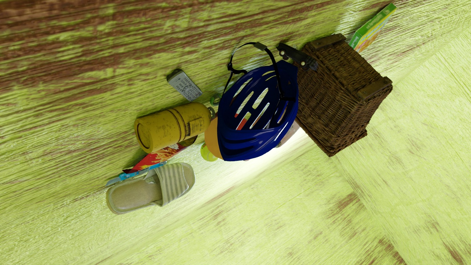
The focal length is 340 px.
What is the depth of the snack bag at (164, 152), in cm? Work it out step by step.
Opposite edges: (122, 170), (192, 143)
Real size ~ 17.9 cm
Apparent size = sqrt((192 - 122)**2 + (170 - 143)**2) = 75 px
Depth = focal length * real size / apparent size = 340 * 17.9 / 75 = 81.1 cm
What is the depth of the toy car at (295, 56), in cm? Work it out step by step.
Opposite edges: (276, 46), (317, 67)
Real size ~ 9.5 cm
Apparent size = sqrt((317 - 276)**2 + (67 - 46)**2) = 46 px
Depth = focal length * real size / apparent size = 340 * 9.5 / 46 = 70.2 cm
